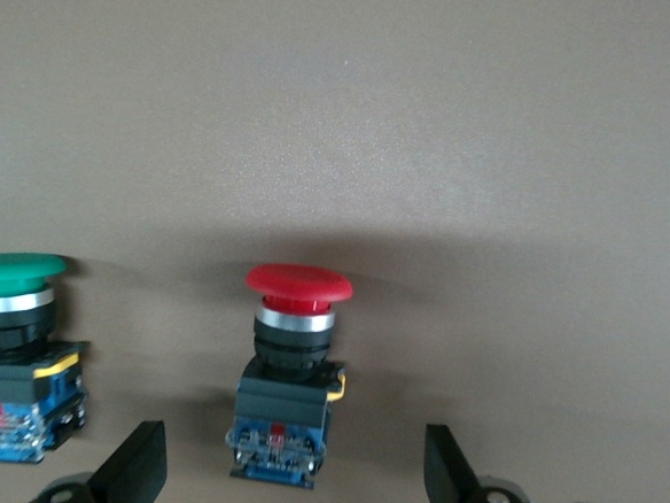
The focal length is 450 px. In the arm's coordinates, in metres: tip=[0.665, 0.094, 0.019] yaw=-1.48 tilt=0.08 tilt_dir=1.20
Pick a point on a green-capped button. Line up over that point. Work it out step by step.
Green-capped button: at (0, 275)
Where the gripper would land: (299, 435)
Offset right in the picture ≈ -0.105 m
Offset up in the picture ≈ 0.062 m
Picture right, in the arm's axes = (cos(yaw), sin(yaw)) = (cos(-1.48), sin(-1.48)) = (0.091, -0.996)
Picture up, in the arm's axes = (-sin(yaw), cos(yaw)) = (0.996, 0.091)
Move = offset right × picture right + offset up × picture up = -0.105 × (0.091, -0.996) + 0.062 × (0.996, 0.091) = (0.052, 0.110) m
New position = tip + move = (0.665, 0.094) + (0.052, 0.110) = (0.717, 0.204) m
Distance to move = √(0.052² + 0.110²) = 0.122 m
Lined up before moving (within 0.02 m)? 0.122 ≥ 0.02, so no
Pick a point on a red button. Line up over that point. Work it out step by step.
Red button: at (294, 288)
Where the gripper would land: (299, 435)
Offset right in the picture ≈ 0.000 m
Offset up in the picture ≈ 0.055 m
Picture right, in the arm's axes = (cos(yaw), sin(yaw)) = (cos(-1.48), sin(-1.48)) = (0.091, -0.996)
Picture up, in the arm's axes = (-sin(yaw), cos(yaw)) = (0.996, 0.091)
Move = offset right × picture right + offset up × picture up = 0.000 × (0.091, -0.996) + 0.055 × (0.996, 0.091) = (0.055, 0.005) m
New position = tip + move = (0.665, 0.094) + (0.055, 0.005) = (0.720, 0.099) m
Distance to move = √(0.055² + 0.005²) = 0.055 m
Lined up before moving (within 0.02 m)? 0.055 ≥ 0.02, so no
